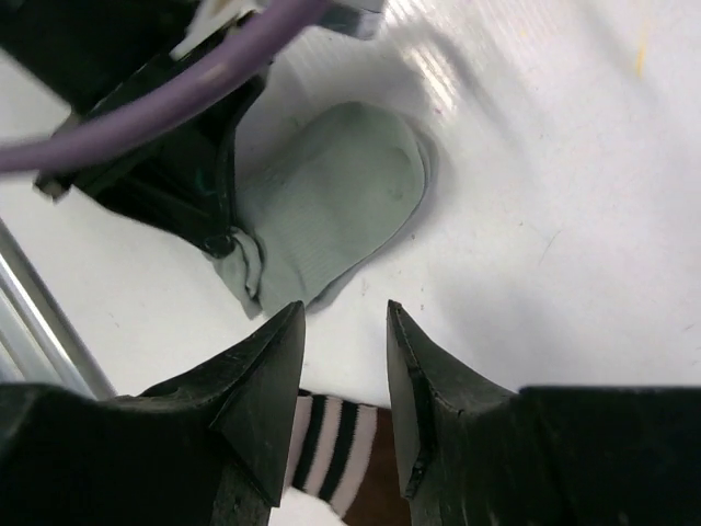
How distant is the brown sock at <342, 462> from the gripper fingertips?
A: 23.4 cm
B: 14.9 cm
B
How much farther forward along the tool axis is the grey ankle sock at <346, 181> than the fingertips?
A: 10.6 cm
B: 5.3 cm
A
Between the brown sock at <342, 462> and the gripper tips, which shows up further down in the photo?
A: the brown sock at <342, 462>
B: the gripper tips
A
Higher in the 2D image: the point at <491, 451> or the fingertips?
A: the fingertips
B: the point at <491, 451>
A
